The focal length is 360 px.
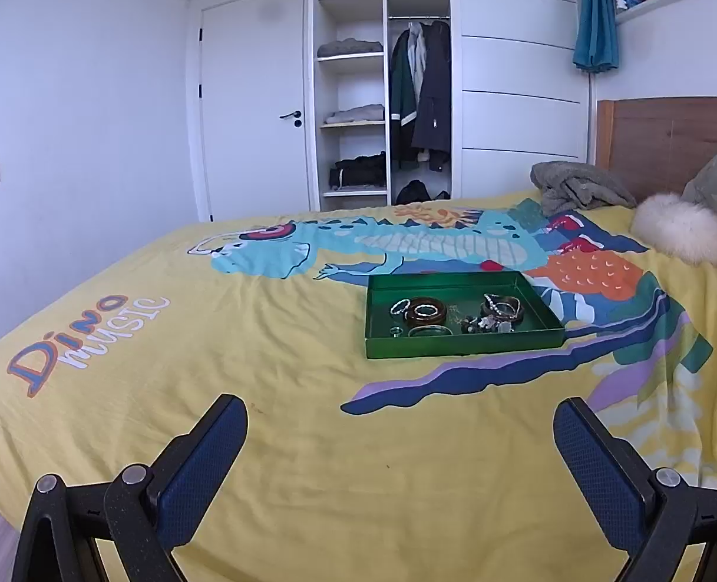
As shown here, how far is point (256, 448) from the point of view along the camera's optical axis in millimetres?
367

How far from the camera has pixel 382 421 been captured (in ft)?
1.30

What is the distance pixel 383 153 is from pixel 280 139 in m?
0.85

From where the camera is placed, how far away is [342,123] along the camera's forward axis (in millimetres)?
1746

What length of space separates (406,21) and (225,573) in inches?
90.60

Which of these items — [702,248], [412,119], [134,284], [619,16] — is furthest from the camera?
[412,119]

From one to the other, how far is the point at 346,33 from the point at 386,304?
2066mm

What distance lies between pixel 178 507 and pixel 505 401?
1.337 feet

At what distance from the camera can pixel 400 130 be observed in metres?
1.74

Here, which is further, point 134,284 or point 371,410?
point 134,284

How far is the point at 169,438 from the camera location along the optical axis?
36.3 cm

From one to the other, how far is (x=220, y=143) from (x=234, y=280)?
2.05 m

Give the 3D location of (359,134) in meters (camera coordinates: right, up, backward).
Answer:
(-0.014, 0.988, -2.149)

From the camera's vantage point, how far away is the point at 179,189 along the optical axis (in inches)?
93.15

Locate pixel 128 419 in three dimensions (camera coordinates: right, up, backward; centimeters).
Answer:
(-30.3, -16.3, -38.2)

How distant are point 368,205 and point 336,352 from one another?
164.1cm

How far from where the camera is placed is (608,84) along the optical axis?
1.20 metres

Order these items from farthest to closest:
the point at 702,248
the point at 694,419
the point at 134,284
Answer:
the point at 134,284, the point at 702,248, the point at 694,419

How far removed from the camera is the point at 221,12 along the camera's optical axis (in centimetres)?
193.4

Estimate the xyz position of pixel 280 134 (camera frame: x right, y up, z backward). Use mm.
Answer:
(-557, 1063, -2287)

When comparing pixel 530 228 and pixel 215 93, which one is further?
pixel 215 93

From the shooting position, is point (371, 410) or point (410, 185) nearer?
point (371, 410)

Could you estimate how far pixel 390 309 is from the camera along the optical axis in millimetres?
633
